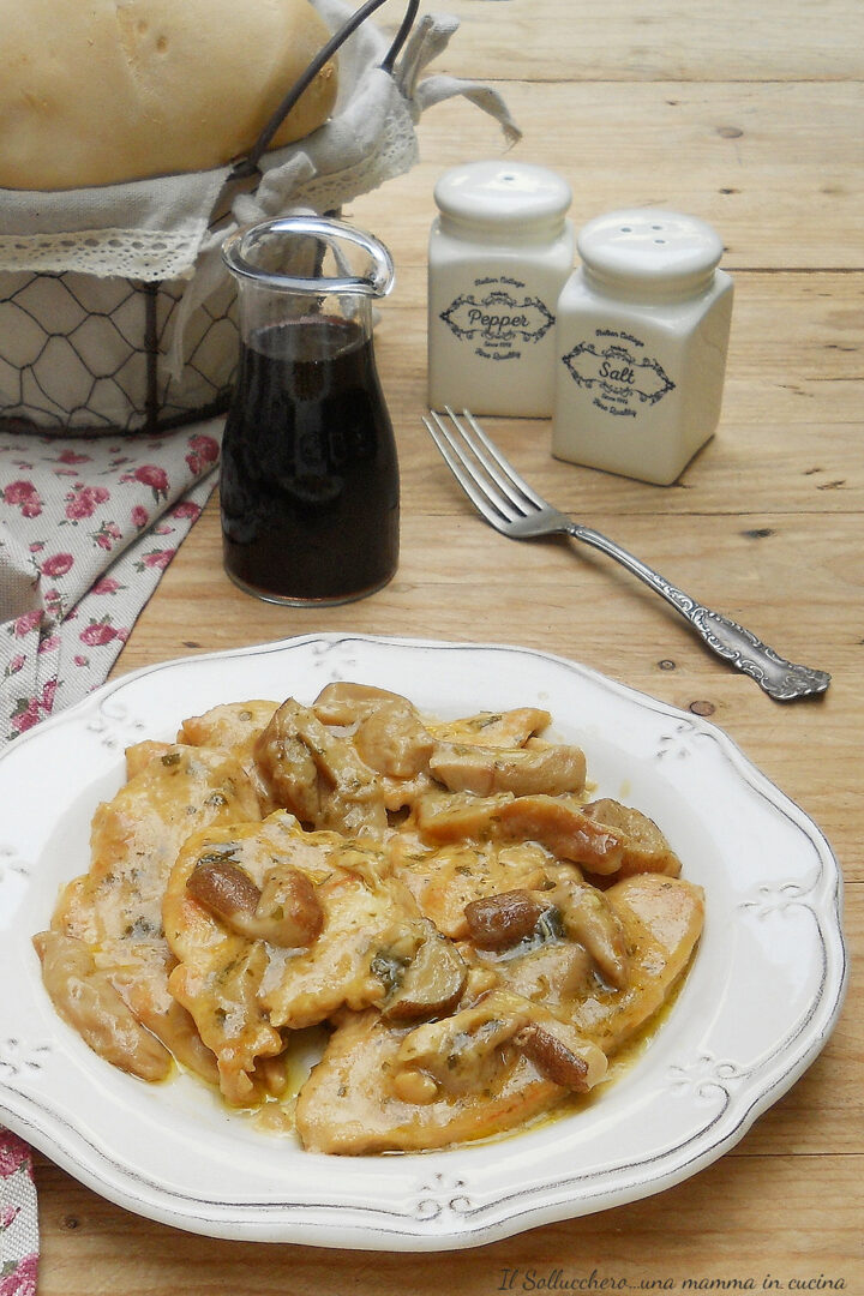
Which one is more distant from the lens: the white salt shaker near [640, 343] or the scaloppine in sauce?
white salt shaker

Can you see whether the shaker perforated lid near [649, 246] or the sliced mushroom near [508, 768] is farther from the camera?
shaker perforated lid

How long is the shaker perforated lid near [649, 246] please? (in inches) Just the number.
2.0

